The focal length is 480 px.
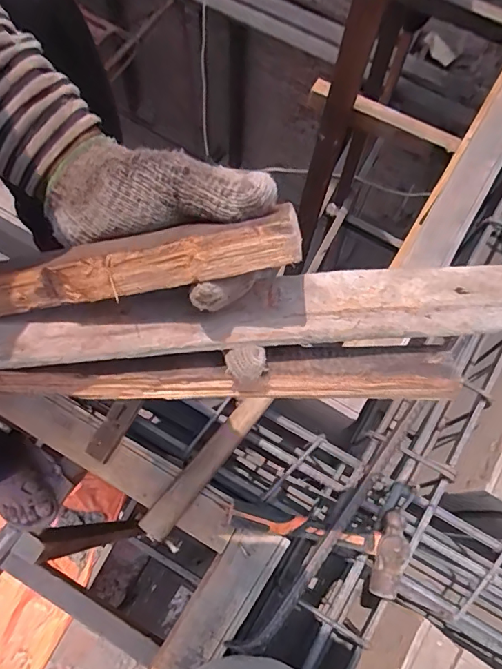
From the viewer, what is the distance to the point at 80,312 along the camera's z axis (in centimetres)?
27.8

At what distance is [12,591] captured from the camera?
1.84 m

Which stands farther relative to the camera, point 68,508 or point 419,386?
point 68,508

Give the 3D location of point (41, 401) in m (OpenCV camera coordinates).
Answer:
(-0.313, 0.101, 0.698)

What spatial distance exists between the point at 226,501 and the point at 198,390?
414 mm

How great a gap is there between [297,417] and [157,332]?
513mm

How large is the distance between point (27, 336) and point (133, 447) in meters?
0.45

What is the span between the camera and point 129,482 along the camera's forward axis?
66.9 centimetres

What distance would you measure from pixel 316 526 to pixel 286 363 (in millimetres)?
422

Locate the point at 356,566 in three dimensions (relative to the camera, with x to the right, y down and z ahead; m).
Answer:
(0.152, 0.339, 0.665)

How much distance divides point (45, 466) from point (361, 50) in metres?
1.37

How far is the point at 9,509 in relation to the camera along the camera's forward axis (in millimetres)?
967

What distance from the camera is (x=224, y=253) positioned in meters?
0.24

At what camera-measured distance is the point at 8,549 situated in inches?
37.88

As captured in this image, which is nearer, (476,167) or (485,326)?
(485,326)

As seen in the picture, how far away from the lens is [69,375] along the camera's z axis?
0.29 meters

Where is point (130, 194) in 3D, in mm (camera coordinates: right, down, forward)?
(-66, -75, 268)

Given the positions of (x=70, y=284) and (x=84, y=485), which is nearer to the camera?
(x=70, y=284)

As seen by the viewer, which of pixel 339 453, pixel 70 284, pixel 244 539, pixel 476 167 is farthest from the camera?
pixel 476 167

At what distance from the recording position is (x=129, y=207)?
0.27 m

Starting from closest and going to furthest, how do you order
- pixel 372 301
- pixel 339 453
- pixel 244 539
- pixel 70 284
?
pixel 70 284, pixel 372 301, pixel 244 539, pixel 339 453

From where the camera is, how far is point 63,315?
276 millimetres

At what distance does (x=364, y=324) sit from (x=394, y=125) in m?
1.37
